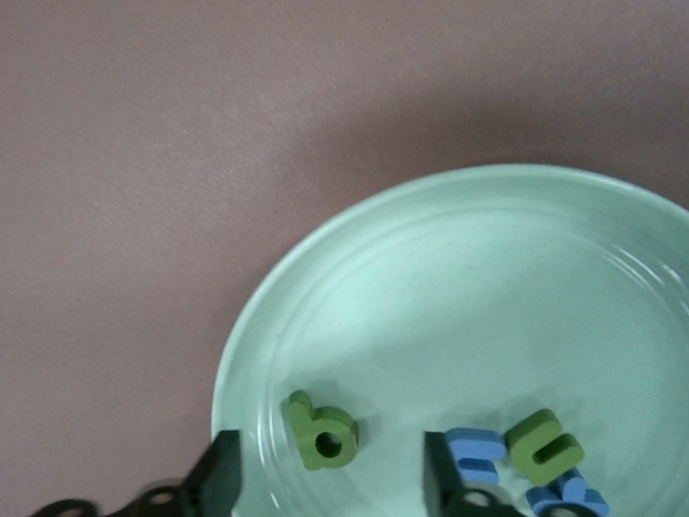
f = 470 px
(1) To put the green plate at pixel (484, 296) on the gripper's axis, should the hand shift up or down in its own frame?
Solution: up
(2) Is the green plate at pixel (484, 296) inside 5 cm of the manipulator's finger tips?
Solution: no
